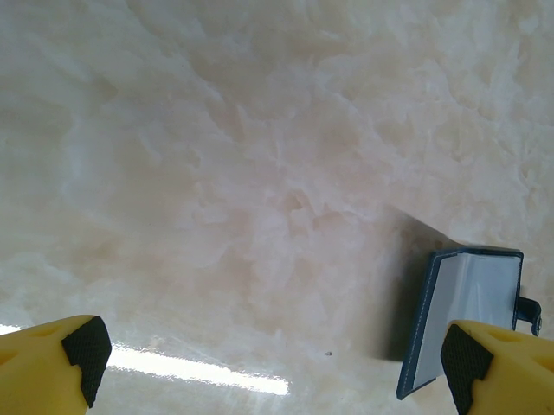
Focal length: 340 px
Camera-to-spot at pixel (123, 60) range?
Approximately 6.7 inches.

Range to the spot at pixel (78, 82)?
Depth: 6.5 inches.

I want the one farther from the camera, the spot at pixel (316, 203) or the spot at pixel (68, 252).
Farther: the spot at pixel (316, 203)

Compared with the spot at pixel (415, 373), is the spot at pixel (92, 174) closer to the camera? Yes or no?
Yes.

